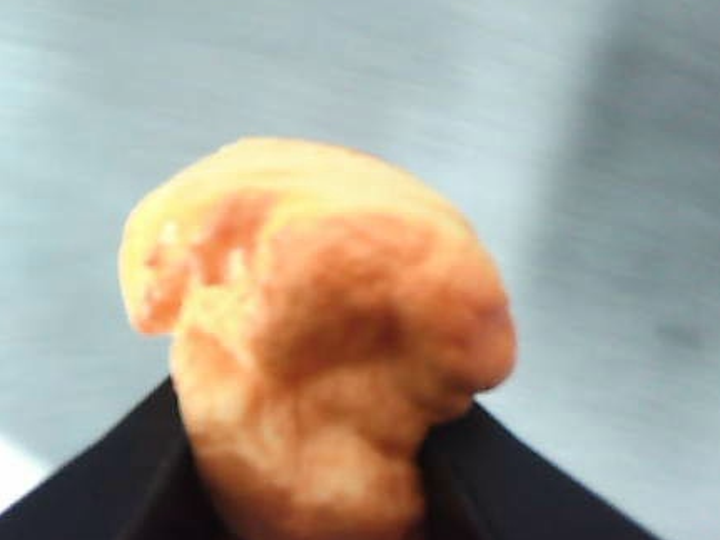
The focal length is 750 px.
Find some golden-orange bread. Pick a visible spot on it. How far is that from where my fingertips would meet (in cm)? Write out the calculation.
Where the fingertips would meet: at (310, 350), depth ≈ 12.3 cm
Golden-orange bread: at (329, 298), depth ≈ 7.8 cm
Forward = object depth - fingertip depth = 7.8 - 12.3 = -4.5 cm
Right of the fingertips ≈ 0.2 cm
Down from the fingertips ≈ -1.6 cm
Straight-line distance = √(forward² + right² + down²) = √((-4.5)² + 0.2² + (-1.6)²) = 4.8 cm
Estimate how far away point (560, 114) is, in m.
0.213
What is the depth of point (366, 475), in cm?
7.7
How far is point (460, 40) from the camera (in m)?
0.227
